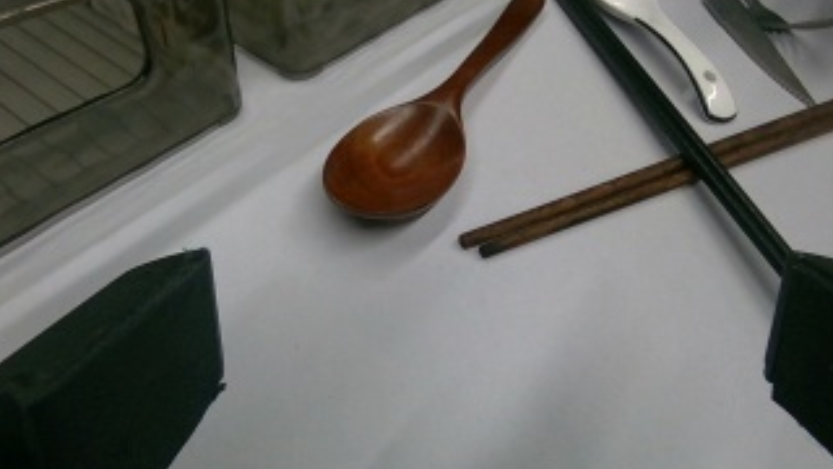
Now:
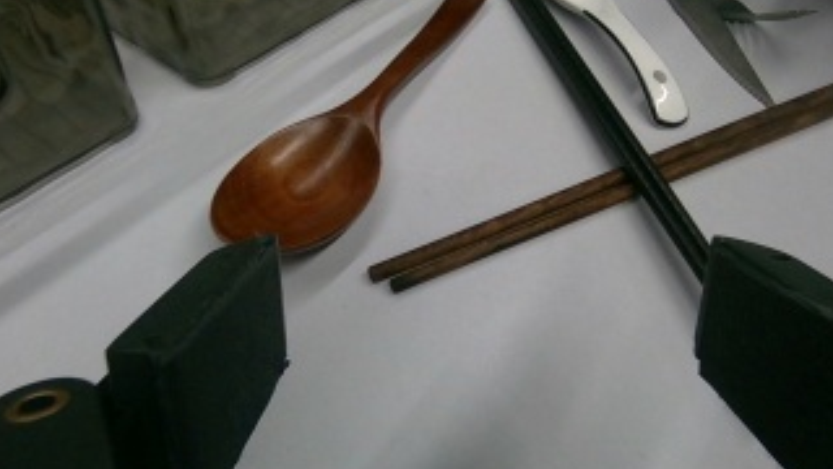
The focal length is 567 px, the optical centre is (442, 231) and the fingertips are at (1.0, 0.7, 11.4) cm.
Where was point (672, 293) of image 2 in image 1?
[736, 267]
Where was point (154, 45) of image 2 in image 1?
[252, 41]
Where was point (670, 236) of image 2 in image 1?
[735, 219]
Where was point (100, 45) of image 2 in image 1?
[222, 35]
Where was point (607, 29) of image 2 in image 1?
[659, 35]
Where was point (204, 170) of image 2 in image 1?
[304, 149]
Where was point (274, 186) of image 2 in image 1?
[370, 163]
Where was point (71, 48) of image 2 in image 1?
[203, 35]
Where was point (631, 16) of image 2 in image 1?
[679, 24]
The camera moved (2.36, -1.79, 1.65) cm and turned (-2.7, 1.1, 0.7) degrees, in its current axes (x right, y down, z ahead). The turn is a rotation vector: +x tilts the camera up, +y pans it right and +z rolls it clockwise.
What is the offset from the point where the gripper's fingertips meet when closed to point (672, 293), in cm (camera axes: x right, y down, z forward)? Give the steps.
Match in image 1: (736, 267)
Lens distortion: small
Without the rotation = (736, 267) rotated by (2.7, -1.1, -0.7) degrees = (722, 237)
Disparity in y = 237 - 293 = -56 px
Pixels from centre = 237 - 231 = 6 px
Depth = (focal length * move down - pixels from centre * move ahead) / disparity = (567 * (-1.79) - 6 * 1.65) / (-56) = (-1014.93 - 9.9) / (-56) = -1024.83 / (-56) = 18.3 cm
Right of the camera = (x - centre x) * depth / focal length = (672 - 442) * 18.3 / 567 = 7.4 cm
Down from the camera = (y - centre y) * depth / focal length = (293 - 231) * 18.3 / 567 = 2.0 cm
Offset = (right, down, depth) - fingertips = (7.4, 2.0, 18.3) - (1.0, 0.7, 11.4) = (6.4, 1.3, 6.9) cm
Is that point where the fingertips would close? no
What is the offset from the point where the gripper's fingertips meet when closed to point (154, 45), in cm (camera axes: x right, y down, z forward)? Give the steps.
Match in image 1: (252, 41)
Lens distortion: small
Without the rotation = (252, 41) rotated by (2.7, -1.1, -0.7) degrees = (234, 12)
Disparity in x = 234 - 154 = 80 px
Pixels from centre = 234 - 442 = -208 px
Depth = (focal length * move right - pixels from centre * move ahead) / disparity = (567 * 2.36 - (-208) * 1.65) / 80 = (1338.12 - (-343.2)) / 80 = 1681.32 / 80 = 21.0 cm
Right of the camera ~ -10.8 cm
Down from the camera ~ -7.0 cm
Offset = (right, down, depth) - fingertips = (-10.8, -7.0, 21.0) - (1.0, 0.7, 11.4) = (-11.8, -7.7, 9.6) cm
Is that point where the fingertips would close? no
